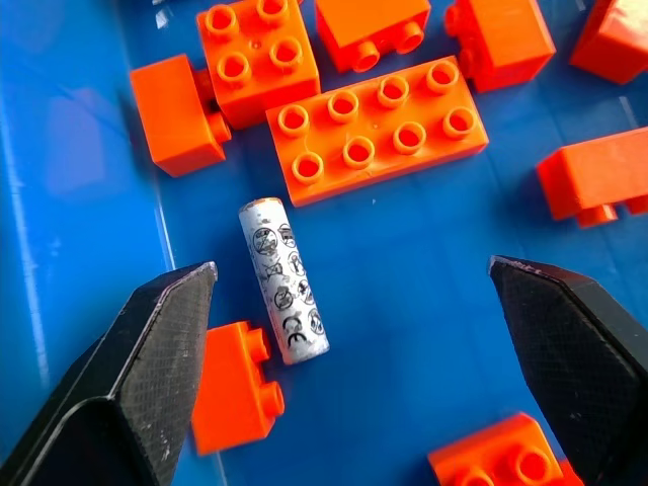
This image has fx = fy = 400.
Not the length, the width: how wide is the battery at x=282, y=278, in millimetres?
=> Approximately 13 millimetres.
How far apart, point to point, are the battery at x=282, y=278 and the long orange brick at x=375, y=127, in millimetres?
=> Approximately 53 millimetres.
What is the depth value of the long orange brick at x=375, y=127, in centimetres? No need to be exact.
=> Approximately 12 centimetres.
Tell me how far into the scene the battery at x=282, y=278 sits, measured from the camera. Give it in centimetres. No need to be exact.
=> Approximately 11 centimetres.
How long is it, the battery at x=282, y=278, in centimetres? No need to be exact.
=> Approximately 5 centimetres.
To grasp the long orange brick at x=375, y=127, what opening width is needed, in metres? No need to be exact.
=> Approximately 0.03 metres.
